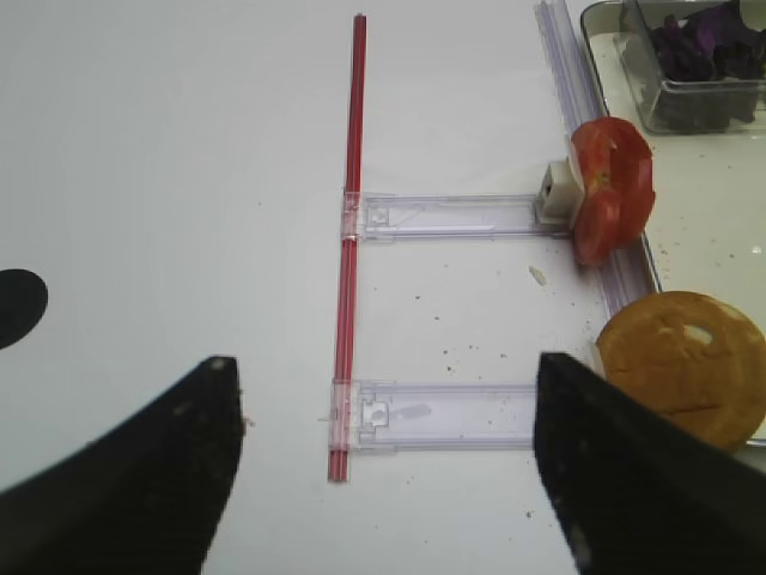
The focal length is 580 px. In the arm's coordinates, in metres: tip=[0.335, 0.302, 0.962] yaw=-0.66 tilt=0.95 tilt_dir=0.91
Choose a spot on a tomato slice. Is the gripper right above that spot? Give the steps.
Tomato slice: pixel (613, 152)
Going straight down, the gripper lands at: (384, 541)
Error right in the picture ≈ 0.141 m
Error up in the picture ≈ 0.205 m
Picture right, in the arm's axes = (cos(yaw), sin(yaw)) = (cos(-0.66), sin(-0.66)) = (0.790, -0.613)
Picture up, in the arm's axes = (-sin(yaw), cos(yaw)) = (0.613, 0.790)
Move = error right × picture right + error up × picture up = 0.141 × (0.790, -0.613) + 0.205 × (0.613, 0.790) = (0.237, 0.076) m
Goal = tip + move = (0.335, 0.302) + (0.237, 0.076) = (0.572, 0.378) m
Distance to move = √(0.237² + 0.076²) = 0.249 m
Lined up (within 0.02 m)? 0.249 ≥ 0.02, so no
